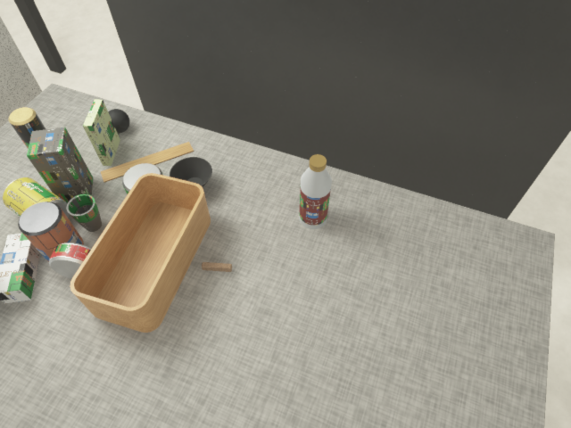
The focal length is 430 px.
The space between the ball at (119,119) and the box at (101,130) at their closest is 0.007 meters.
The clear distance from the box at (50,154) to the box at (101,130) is 0.037 meters.
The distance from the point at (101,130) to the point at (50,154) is 0.147 meters.
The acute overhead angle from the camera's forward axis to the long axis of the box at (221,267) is 86°.
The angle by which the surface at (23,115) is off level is 1°.
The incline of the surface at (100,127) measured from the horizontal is 90°.
